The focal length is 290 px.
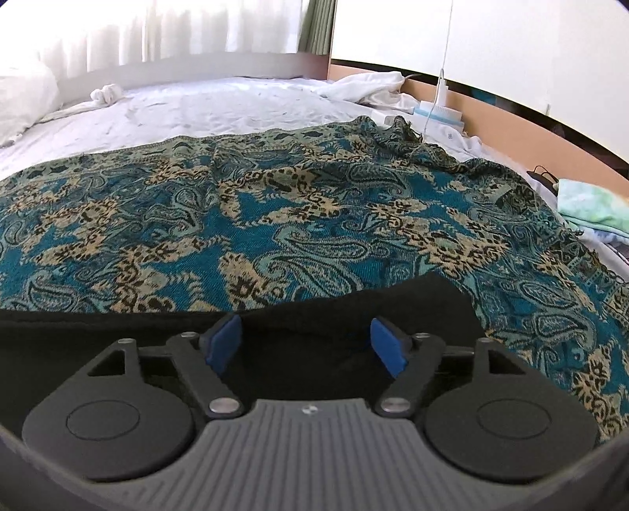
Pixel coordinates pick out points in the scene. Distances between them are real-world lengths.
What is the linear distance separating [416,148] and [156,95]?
37.18 inches

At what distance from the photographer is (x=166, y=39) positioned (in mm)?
1019

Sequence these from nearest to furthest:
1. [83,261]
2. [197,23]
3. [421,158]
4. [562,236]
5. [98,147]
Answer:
[83,261] → [562,236] → [421,158] → [98,147] → [197,23]

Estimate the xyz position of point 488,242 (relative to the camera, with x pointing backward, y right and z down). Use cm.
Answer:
(-23.2, 16.1, -0.8)

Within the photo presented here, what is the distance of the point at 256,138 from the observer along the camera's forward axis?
0.423 meters

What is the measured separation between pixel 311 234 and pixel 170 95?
937 mm

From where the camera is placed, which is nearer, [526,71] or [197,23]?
[526,71]

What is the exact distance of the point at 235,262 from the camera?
0.197 meters

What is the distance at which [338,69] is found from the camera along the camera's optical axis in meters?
1.211

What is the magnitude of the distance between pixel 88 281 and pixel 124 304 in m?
0.045

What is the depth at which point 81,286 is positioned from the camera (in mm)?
162

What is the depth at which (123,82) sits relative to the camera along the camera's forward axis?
1046 mm

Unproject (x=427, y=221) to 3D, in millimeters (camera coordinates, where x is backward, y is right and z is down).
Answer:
(-246, 103, -26)

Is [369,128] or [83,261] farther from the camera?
[369,128]

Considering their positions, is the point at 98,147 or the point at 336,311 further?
the point at 98,147

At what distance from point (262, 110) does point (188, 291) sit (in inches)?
21.38

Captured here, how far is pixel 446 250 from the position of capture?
21.5 cm

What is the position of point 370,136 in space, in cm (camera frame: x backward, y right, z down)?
(-43.3, 9.5, -18.0)

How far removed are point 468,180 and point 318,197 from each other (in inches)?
8.10

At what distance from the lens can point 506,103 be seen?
0.555 metres

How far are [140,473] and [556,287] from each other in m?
0.280

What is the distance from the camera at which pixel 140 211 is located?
0.243m

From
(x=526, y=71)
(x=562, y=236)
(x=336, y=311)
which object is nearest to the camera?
(x=336, y=311)
